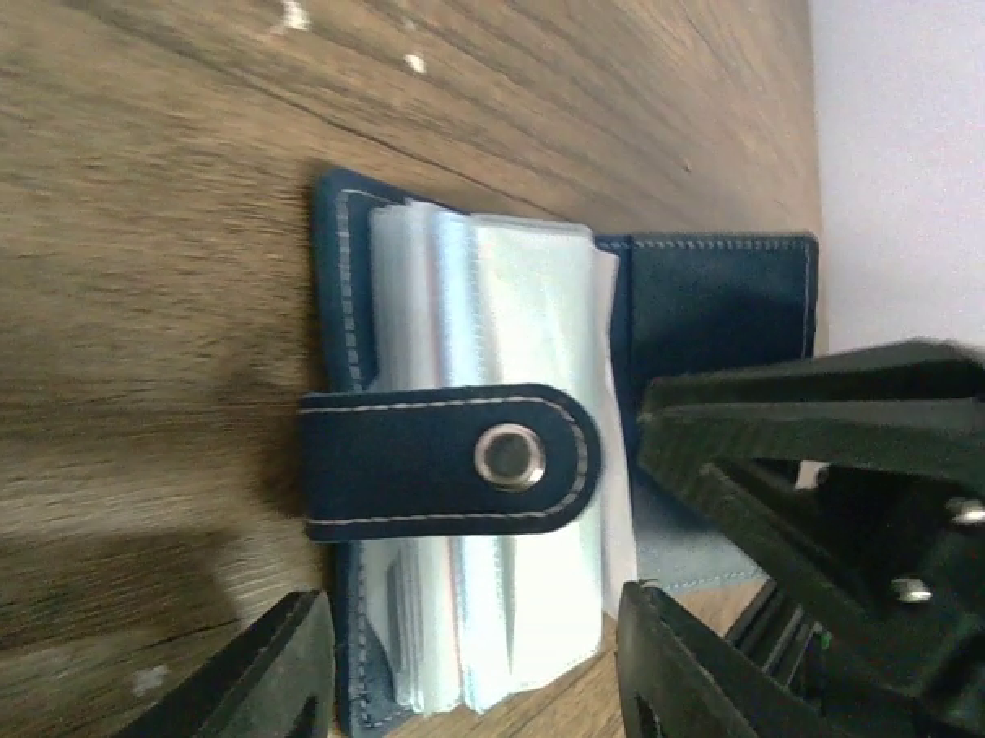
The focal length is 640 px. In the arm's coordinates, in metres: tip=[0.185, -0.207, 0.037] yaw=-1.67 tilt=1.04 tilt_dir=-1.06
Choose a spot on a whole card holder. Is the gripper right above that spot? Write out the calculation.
Whole card holder: pixel (704, 301)
Where the gripper would land: (349, 603)
Gap right in the image ≈ 0.101 m
Gap up in the image ≈ 0.067 m
Image right, in the arm's axes = (cos(yaw), sin(yaw)) = (cos(-1.67), sin(-1.67)) = (-0.099, -0.995)
Image up, in the arm's axes = (-sin(yaw), cos(yaw)) = (0.995, -0.099)
Move = gap right · image right + gap up · image up = 0.101 · (-0.099, -0.995) + 0.067 · (0.995, -0.099) = (0.057, -0.107) m
Target = tip + move = (0.185, -0.207) + (0.057, -0.107) = (0.242, -0.314) m
Length of the move = √(0.057² + (-0.107)²) = 0.121 m
Lined up (within 0.02 m)? 0.121 ≥ 0.02, so no
